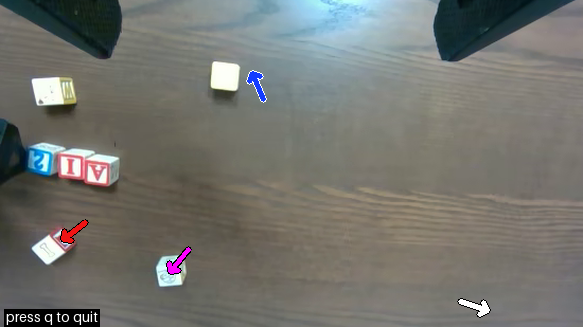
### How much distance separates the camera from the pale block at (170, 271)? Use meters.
About 0.439 m

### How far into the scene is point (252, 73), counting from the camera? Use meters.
About 0.423 m

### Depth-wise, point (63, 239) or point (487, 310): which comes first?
Point (63, 239)

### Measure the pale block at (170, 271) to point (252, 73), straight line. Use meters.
About 0.274 m

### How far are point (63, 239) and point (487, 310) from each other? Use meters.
About 0.620 m

